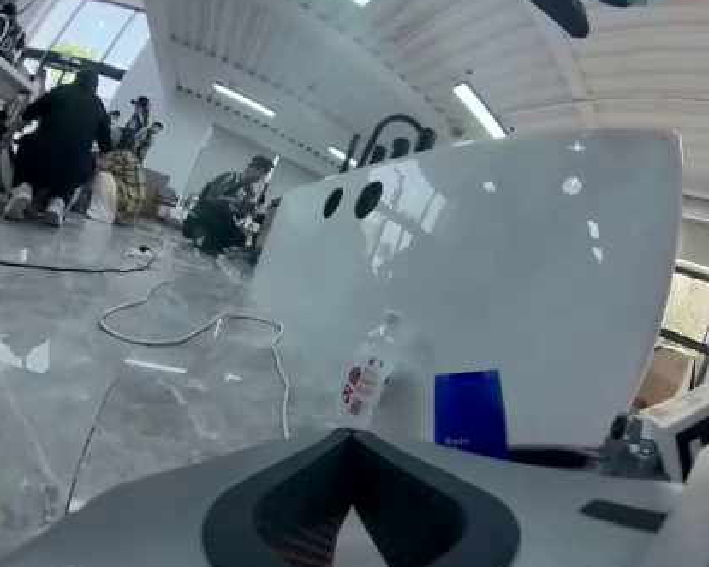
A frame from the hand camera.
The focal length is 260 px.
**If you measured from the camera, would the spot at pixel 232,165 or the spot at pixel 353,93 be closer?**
spot at pixel 353,93

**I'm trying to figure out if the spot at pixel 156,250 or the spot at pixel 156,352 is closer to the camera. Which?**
spot at pixel 156,352

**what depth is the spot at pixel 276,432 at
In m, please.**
0.33

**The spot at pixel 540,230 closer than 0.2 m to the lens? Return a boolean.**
false

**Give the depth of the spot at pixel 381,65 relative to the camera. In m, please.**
2.73

